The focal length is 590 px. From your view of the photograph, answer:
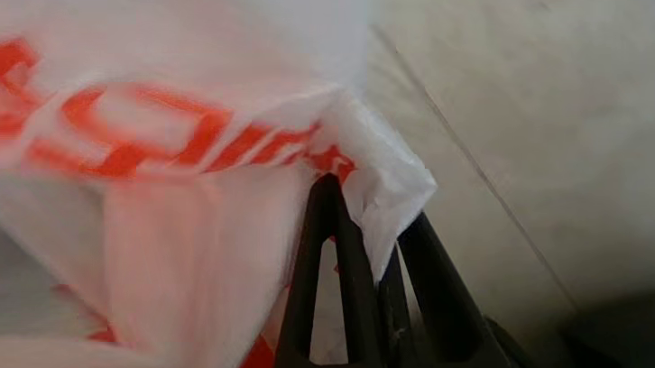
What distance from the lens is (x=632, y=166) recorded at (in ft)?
1.70

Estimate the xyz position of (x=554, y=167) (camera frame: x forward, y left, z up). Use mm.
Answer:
(495, -187, 13)

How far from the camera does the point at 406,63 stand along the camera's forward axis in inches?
17.09

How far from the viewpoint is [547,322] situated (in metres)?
0.53

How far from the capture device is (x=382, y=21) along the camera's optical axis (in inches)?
16.57

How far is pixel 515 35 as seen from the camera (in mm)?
455

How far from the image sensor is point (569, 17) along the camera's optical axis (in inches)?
18.33

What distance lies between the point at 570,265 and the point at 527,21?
0.22 m

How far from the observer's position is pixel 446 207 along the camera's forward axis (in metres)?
0.47

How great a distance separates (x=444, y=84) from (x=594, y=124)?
14.4 cm

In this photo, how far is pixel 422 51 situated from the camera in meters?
0.44

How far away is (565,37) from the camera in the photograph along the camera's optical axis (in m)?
0.47

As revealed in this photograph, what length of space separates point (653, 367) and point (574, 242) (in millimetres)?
224

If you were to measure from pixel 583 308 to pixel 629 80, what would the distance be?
0.670 ft

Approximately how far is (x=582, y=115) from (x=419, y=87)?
149 millimetres

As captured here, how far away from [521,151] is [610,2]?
133mm

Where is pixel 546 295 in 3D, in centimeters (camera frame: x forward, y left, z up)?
(52.4, -19.3, -9.9)

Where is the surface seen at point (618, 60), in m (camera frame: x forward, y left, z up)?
(0.487, -0.234, 0.099)
